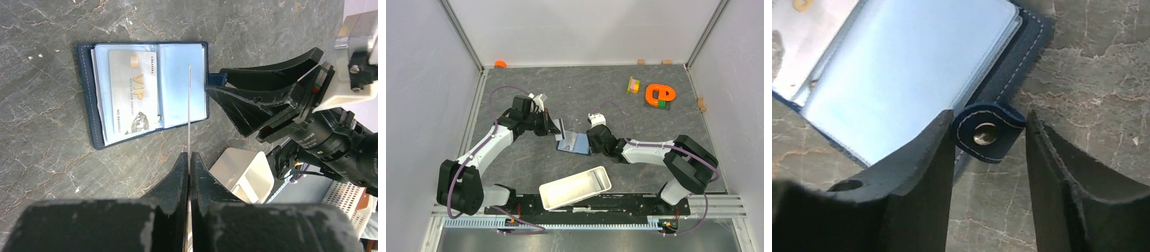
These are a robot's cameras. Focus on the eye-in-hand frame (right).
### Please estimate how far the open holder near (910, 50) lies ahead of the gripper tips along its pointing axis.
0.028m

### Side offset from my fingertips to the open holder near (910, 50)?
0.036m to the left

